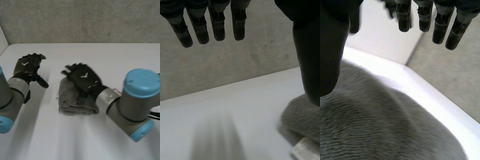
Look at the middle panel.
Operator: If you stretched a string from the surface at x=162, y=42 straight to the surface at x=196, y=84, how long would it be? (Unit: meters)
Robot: I'd say 0.234 m.
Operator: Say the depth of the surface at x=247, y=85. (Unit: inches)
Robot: Approximately 23.3 in.
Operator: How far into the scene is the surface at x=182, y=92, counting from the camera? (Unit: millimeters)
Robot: That's 636 mm.
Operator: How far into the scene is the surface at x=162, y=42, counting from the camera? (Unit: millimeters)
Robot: Looks like 573 mm.
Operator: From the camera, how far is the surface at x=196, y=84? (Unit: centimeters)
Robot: The camera is 64.2 cm from the surface at x=196, y=84.
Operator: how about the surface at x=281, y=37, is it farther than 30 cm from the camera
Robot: yes
